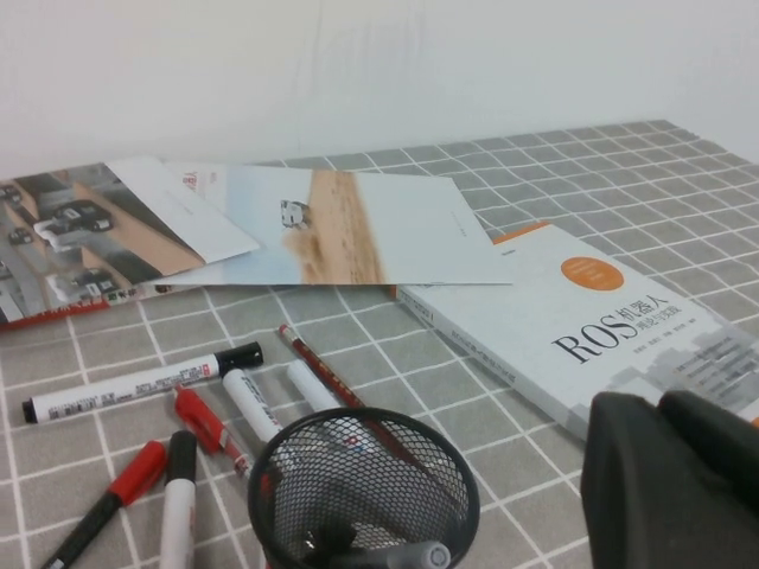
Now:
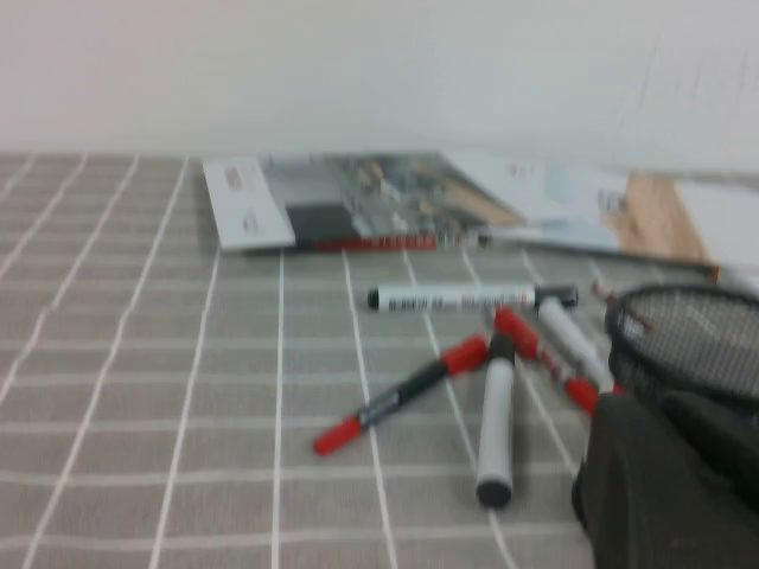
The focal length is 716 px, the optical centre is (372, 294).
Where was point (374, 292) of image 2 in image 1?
[29, 406]
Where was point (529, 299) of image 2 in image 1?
[212, 368]
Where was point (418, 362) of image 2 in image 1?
[88, 492]
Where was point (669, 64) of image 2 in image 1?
[335, 50]
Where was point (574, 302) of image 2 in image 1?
[259, 360]
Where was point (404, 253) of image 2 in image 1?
[70, 321]
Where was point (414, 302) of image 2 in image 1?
[80, 406]
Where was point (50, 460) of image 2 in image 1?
out of view
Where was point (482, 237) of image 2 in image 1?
[159, 286]
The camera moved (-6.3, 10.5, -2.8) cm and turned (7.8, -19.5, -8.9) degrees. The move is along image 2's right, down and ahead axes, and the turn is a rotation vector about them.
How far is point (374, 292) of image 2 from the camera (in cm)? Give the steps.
In image 1: (29, 406)
Lens distortion: small
With the camera's turn undone = (29, 406) rotated by (-7.8, 19.5, 8.9) degrees = (271, 460)
Shift in y = 460 - 292 = 168 px
Pixels from centre = 460 - 294 = 166 px
Depth = (focal length * move down - pixels from centre * move ahead) / shift = (716 * 10.5 - 166 * (-2.8)) / 168 = (7518 - (-464.8)) / 168 = 7982.8 / 168 = 47.5 cm
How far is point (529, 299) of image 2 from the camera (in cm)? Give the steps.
In image 1: (212, 368)
Lens distortion: small
With the camera's turn undone = (212, 368) rotated by (-7.8, 19.5, 8.9) degrees = (440, 460)
Shift in y = 460 - 299 = 161 px
Pixels from centre = 460 - 294 = 166 px
Depth = (focal length * move down - pixels from centre * move ahead) / shift = (716 * 10.5 - 166 * (-2.8)) / 161 = (7518 - (-464.8)) / 161 = 7982.8 / 161 = 49.6 cm
